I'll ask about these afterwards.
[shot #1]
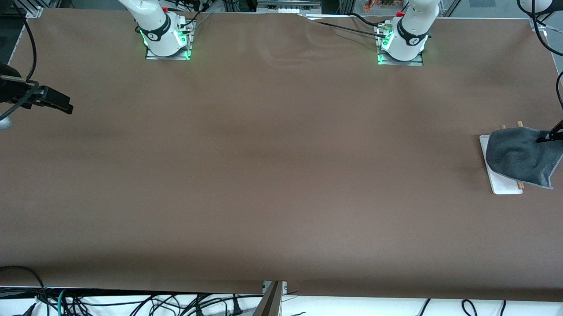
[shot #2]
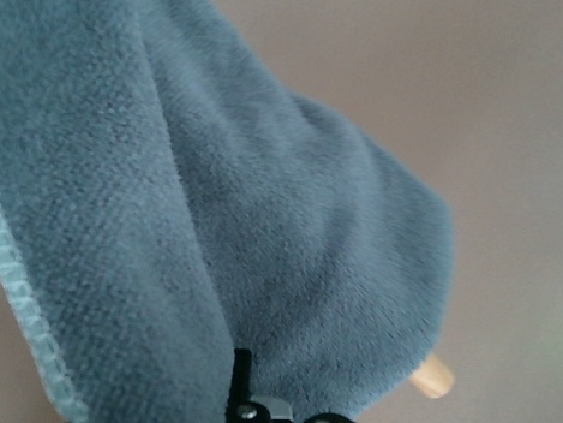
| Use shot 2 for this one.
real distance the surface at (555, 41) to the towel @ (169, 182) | 0.435 m |
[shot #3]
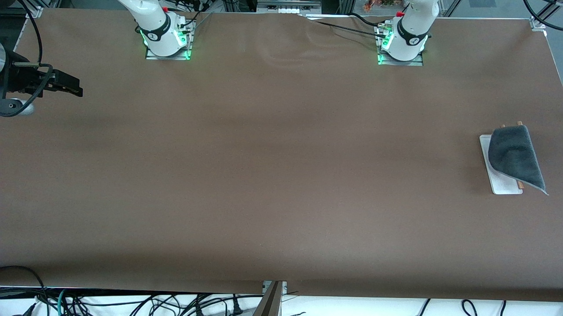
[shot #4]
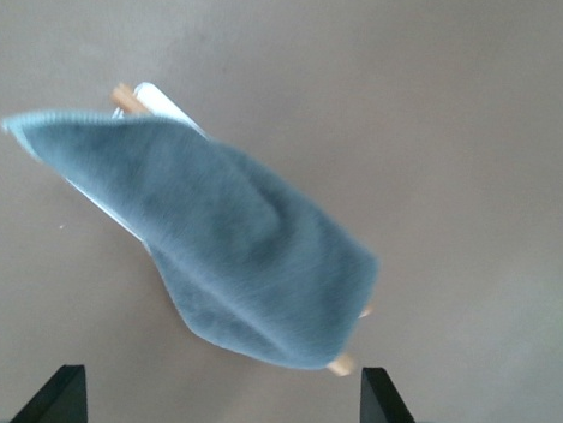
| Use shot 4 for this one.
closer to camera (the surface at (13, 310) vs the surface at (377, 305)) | the surface at (13, 310) |
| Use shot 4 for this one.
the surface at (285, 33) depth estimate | 0.401 m |
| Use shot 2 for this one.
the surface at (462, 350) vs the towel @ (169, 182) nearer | the towel @ (169, 182) |
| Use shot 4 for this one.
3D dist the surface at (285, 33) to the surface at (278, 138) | 0.092 m |
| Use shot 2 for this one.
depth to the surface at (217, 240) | 0.184 m |
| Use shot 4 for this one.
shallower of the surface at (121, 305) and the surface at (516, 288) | the surface at (121, 305) |
